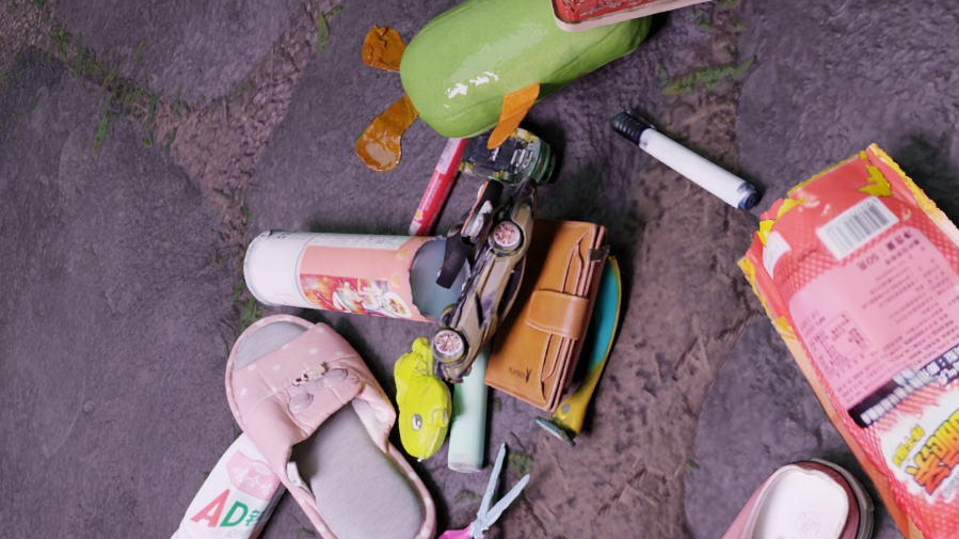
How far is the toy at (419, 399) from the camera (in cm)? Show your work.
Edges: (416, 337), (428, 458)
Real span across the line of sight: about 9.4 cm
Apparent span = sqrt((428 - 416)^2 + (458 - 337)^2) = 122 px
Focal length: about 980 px
Distance from the camera = focal length * real span / apparent span = 980 * 9.4 / 122 = 75.5 cm
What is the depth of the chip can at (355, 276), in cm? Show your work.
Edges: (242, 272), (464, 281)
Real span across the line of sight: about 18.8 cm
Apparent span = sqrt((464 - 242)^2 + (281 - 272)^2) = 222 px
Distance from the camera = focal length * real span / apparent span = 980 * 18.8 / 222 = 83.0 cm
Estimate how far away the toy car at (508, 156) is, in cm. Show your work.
Edges: (464, 150), (556, 168)
Real span across the line of sight: about 7.3 cm
Apparent span = sqrt((556 - 464)^2 + (168 - 150)^2) = 94 px
Distance from the camera = focal length * real span / apparent span = 980 * 7.3 / 94 = 76.1 cm
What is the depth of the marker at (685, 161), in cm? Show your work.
Edges: (614, 116), (756, 204)
Real span across the line of sight: about 11.3 cm
Apparent span = sqrt((756 - 614)^2 + (204 - 116)^2) = 167 px
Distance from the camera = focal length * real span / apparent span = 980 * 11.3 / 167 = 66.3 cm
